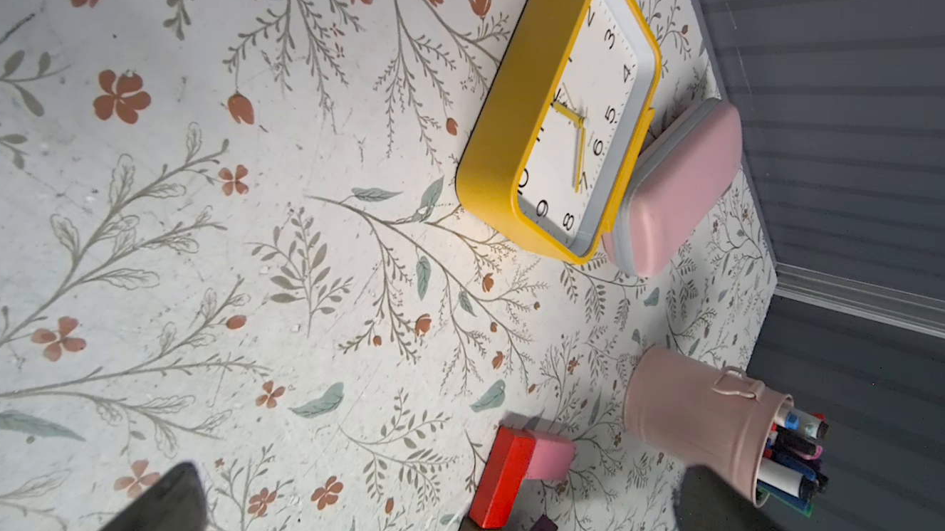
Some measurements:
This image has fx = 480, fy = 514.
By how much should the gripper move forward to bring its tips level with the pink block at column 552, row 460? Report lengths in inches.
7.1in
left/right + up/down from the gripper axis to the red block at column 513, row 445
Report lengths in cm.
Right 4.7cm / down 18.6cm
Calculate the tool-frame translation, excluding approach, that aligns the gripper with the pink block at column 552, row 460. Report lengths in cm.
Right 8.0cm / down 22.2cm
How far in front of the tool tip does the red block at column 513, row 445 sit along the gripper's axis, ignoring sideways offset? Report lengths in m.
0.161m
